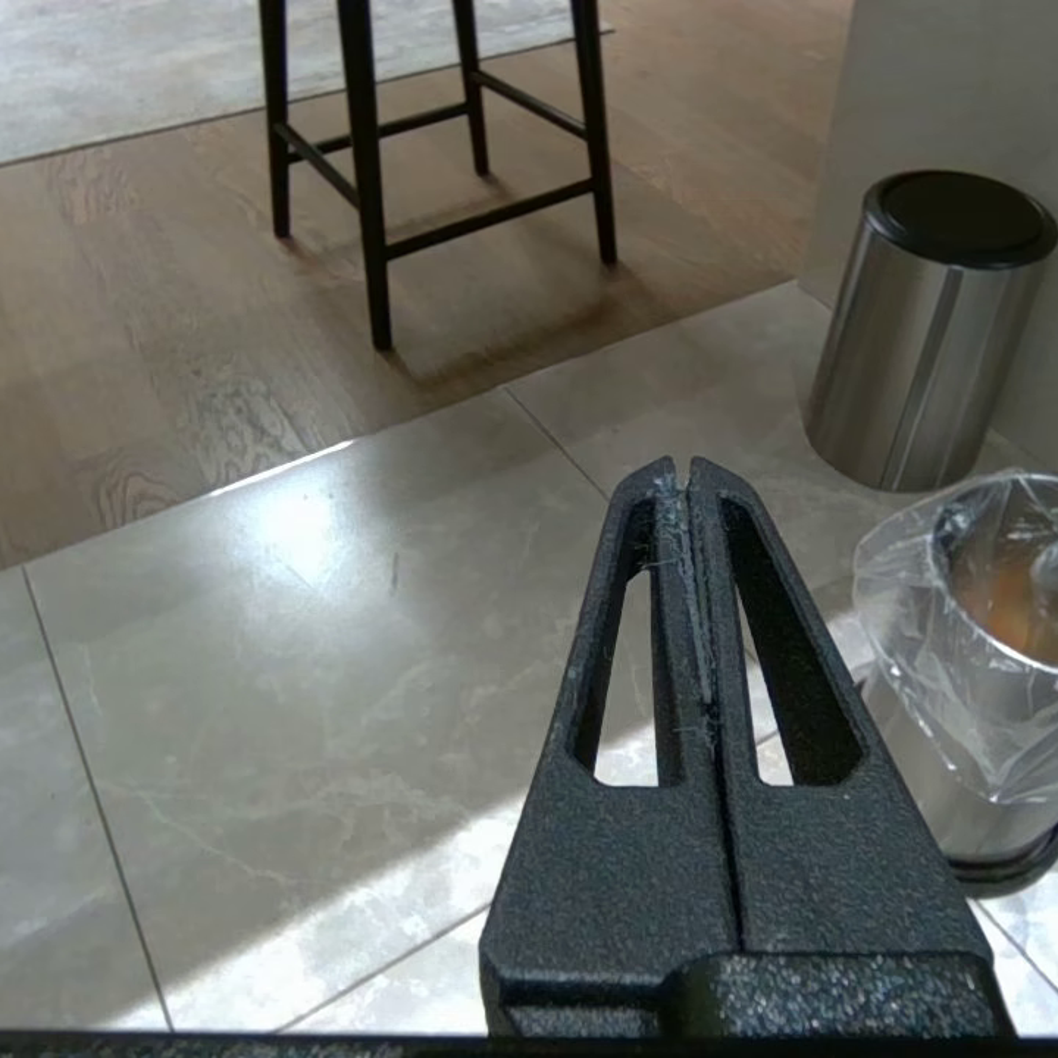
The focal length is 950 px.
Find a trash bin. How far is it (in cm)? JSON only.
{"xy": [955, 240], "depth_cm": 97.3}
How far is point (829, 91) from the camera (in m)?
2.080
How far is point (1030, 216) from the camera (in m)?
1.009
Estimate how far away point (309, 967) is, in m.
0.772
